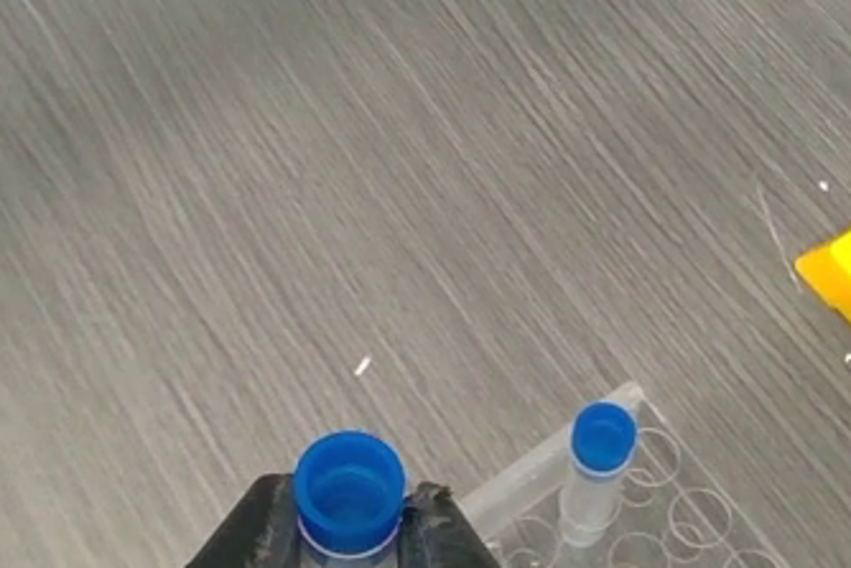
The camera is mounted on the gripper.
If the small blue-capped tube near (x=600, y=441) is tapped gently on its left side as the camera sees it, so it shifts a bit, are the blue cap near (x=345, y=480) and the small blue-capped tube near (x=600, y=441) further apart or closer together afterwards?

Further apart

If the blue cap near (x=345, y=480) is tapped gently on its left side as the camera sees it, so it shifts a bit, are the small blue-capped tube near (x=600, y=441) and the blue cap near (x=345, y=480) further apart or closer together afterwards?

Closer together

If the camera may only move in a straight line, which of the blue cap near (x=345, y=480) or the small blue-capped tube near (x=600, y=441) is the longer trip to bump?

The small blue-capped tube

